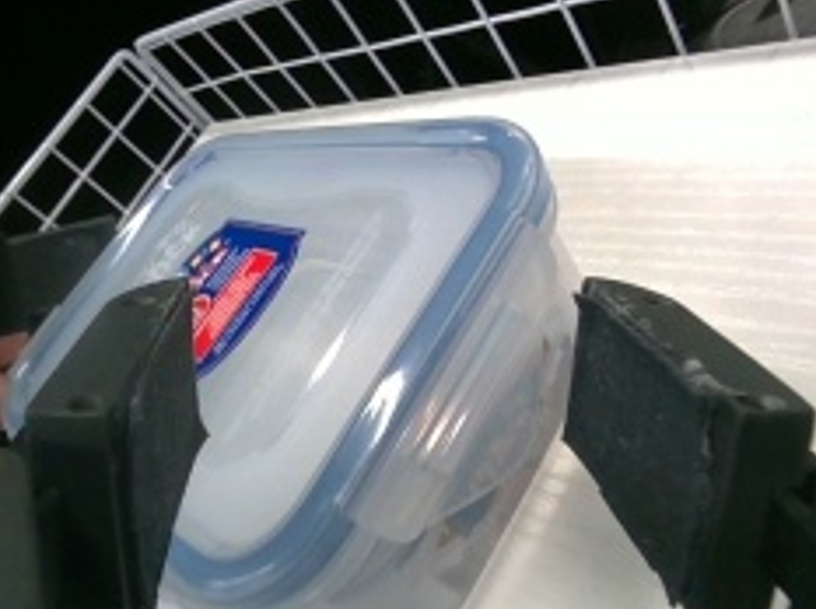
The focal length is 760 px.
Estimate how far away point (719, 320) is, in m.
0.143
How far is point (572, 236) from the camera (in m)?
0.179
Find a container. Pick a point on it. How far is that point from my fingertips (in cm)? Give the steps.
Where the fingertips would meet: at (402, 355), depth ≈ 11.2 cm
Container: at (362, 243), depth ≈ 14.2 cm
Ahead = object depth − fingertip depth = 14.2 − 11.2 = 3.0 cm
Right of the fingertips ≈ -0.5 cm
Down from the fingertips ≈ -1.9 cm
Total distance = √(ahead² + right² + down²) = √(3.0² + (-0.5)² + (-1.9)²) = 3.6 cm
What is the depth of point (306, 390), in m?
0.127
